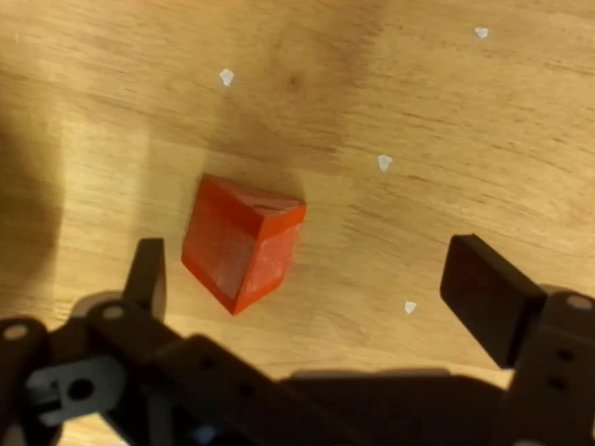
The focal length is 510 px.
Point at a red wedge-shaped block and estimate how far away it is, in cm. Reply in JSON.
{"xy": [242, 244], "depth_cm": 18.8}
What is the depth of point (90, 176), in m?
0.216
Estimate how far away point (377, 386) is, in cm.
9.3
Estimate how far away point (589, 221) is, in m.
0.221
